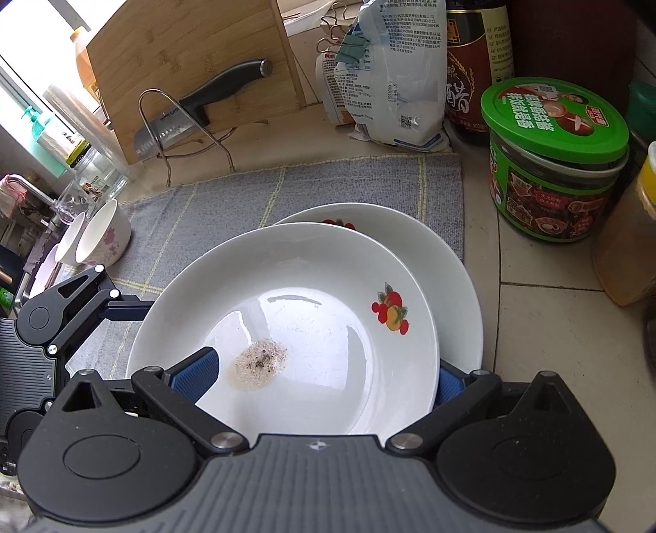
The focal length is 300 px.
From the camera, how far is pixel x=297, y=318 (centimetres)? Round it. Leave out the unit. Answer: 17
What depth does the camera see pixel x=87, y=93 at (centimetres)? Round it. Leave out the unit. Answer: 40
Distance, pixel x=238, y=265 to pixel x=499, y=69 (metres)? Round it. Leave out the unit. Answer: 0.23
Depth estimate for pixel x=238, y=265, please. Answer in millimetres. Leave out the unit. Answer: 175
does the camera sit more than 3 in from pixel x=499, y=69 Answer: yes
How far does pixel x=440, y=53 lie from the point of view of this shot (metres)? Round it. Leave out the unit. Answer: 0.16
